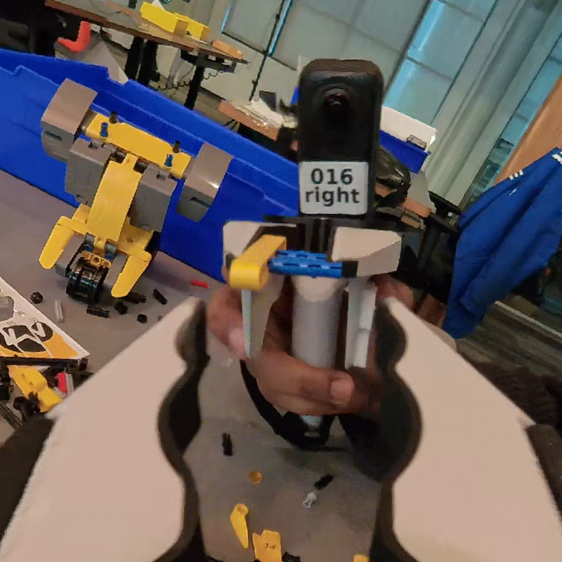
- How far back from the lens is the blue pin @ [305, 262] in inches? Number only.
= 6.6
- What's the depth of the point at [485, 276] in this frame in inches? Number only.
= 75.5
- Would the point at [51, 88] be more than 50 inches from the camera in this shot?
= no
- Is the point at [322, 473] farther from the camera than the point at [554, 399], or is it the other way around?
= point at [554, 399]
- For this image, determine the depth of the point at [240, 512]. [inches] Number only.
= 10.6
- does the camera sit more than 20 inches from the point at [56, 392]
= no
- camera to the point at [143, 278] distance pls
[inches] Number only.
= 19.0
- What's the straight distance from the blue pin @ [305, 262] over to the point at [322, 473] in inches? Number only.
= 8.5
